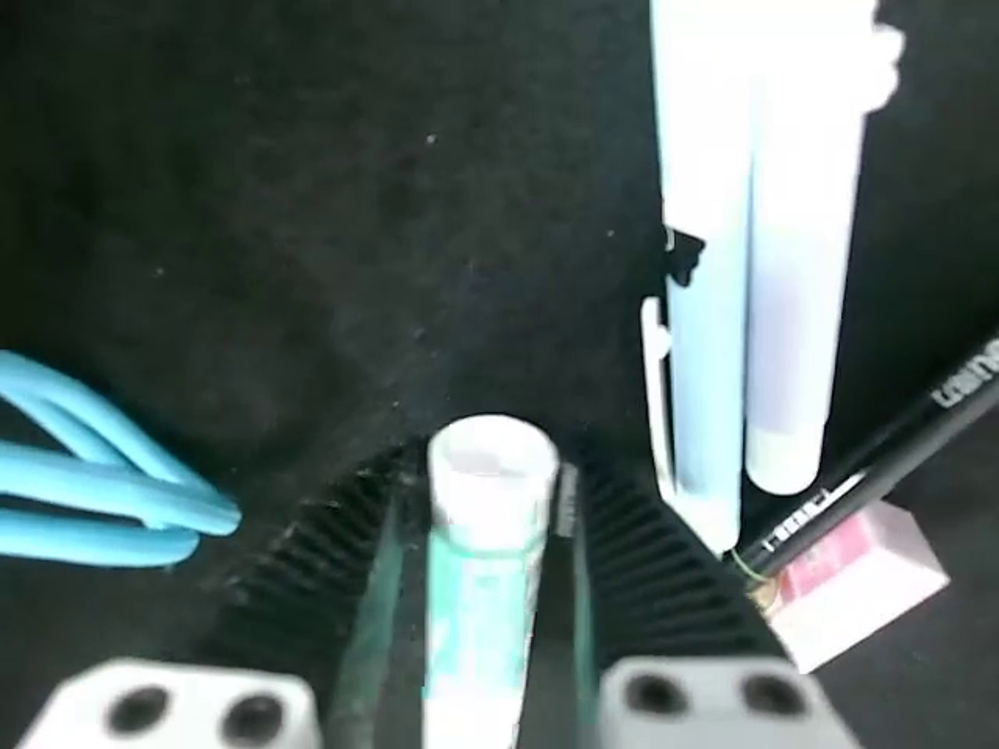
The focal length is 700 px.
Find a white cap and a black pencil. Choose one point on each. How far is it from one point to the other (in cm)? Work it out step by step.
White cap: pixel (494, 464), depth ~ 11.8 cm
Black pencil: pixel (965, 394), depth ~ 10.2 cm
Gap across the image ~ 6.9 cm
Depth gap = 11.8 - 10.2 = 1.6 cm
Distance = sqrt(gap across the image**2 + depth gap**2) = sqrt(6.9**2 + 1.6**2) = 7.1 cm
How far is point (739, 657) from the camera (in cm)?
8.2
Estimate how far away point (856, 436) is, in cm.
12.0
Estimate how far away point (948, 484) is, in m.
0.125
